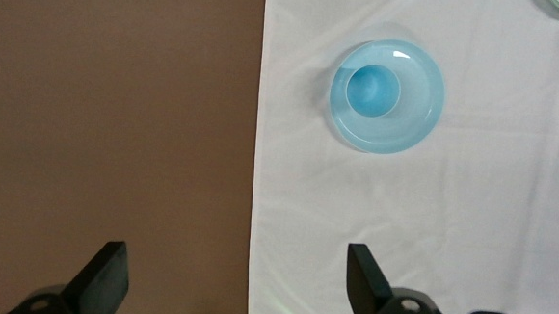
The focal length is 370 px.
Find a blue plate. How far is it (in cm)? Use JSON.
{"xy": [386, 91], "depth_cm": 60.0}
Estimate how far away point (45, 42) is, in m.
0.60
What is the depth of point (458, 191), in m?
0.64
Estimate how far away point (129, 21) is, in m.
0.59
